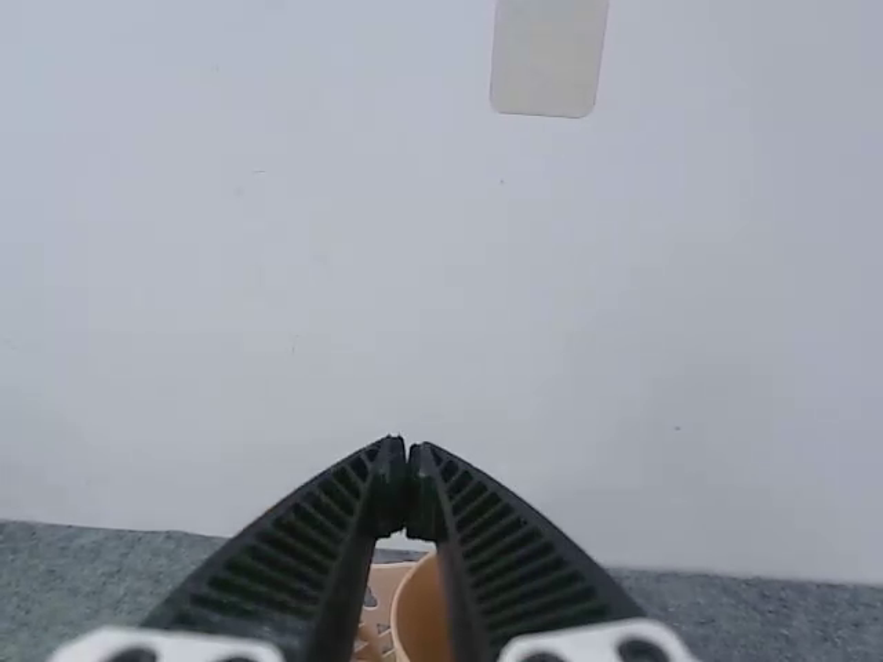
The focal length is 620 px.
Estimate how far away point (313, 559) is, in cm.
9.2
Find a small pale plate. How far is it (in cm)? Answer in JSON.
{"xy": [551, 57], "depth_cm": 32.1}
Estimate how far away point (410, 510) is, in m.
0.12
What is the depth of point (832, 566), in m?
0.46
